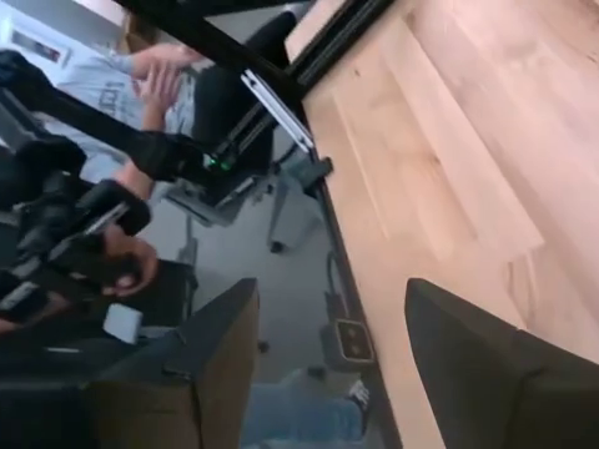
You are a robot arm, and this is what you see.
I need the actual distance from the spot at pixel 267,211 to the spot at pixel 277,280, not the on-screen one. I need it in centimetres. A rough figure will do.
I get 41 cm.

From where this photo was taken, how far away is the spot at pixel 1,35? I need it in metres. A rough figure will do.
4.24 m from the camera.

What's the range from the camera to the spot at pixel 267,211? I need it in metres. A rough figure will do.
About 2.17 m.

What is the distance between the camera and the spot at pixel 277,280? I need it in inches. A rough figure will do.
That's 76 in.

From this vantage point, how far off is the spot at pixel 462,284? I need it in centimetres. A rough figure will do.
38 cm from the camera.

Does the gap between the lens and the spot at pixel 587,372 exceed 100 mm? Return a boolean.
False

